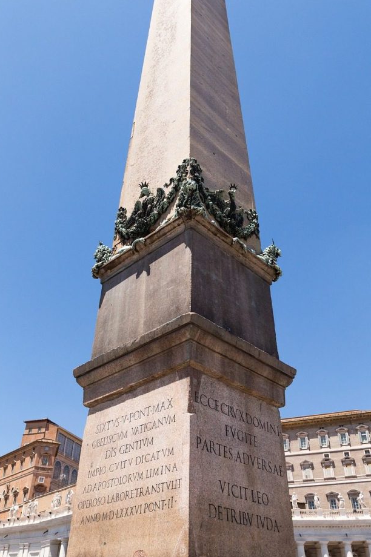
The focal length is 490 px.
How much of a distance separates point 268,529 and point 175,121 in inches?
224

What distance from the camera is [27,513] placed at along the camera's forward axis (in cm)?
5687

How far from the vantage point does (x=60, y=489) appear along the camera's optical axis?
52391mm

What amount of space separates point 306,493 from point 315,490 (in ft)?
4.24

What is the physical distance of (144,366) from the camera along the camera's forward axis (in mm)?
5359

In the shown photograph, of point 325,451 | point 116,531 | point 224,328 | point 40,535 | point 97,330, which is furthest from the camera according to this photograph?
point 325,451

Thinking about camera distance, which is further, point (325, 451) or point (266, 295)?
point (325, 451)

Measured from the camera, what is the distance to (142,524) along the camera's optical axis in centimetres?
440

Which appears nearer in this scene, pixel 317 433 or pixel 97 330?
pixel 97 330

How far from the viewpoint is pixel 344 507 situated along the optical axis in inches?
2135

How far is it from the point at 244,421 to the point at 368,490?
65035mm

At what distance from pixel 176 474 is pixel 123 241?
373 centimetres

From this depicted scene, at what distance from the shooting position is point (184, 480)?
4186 mm

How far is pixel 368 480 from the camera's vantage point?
61.8 m

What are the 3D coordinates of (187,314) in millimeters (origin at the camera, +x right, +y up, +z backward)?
(22, -365, -4969)

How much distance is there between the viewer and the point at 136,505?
4592 millimetres

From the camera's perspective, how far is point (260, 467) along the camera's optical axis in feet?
16.7

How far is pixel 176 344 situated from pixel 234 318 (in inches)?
41.3

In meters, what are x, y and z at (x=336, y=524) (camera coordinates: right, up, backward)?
(14.75, -24.12, -48.18)

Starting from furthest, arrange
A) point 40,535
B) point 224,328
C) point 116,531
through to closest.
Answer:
1. point 40,535
2. point 224,328
3. point 116,531

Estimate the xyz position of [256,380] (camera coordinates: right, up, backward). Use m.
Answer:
(0.80, -1.15, -5.54)

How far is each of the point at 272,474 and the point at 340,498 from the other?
55.8 meters

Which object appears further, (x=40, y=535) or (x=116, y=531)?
(x=40, y=535)
